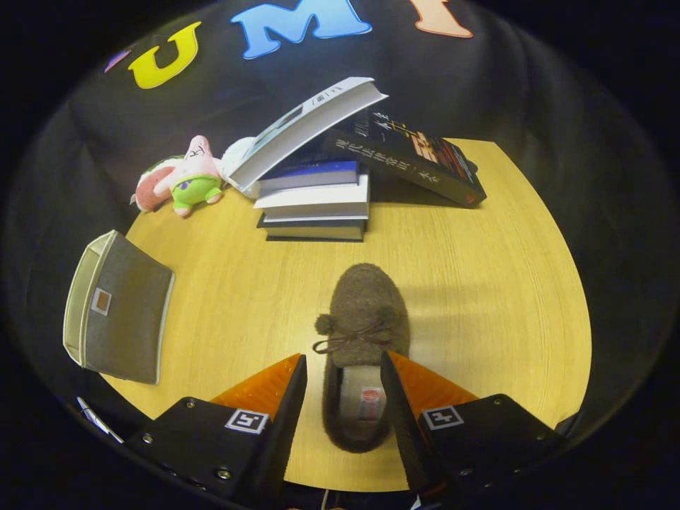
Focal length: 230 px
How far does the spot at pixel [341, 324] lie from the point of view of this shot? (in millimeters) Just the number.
214
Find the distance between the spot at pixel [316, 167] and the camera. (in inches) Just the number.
12.1
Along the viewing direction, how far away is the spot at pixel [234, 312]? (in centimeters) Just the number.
32.0
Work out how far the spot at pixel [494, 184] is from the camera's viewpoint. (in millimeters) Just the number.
393
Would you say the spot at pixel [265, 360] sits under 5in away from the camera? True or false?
false
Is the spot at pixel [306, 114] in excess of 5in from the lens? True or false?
true
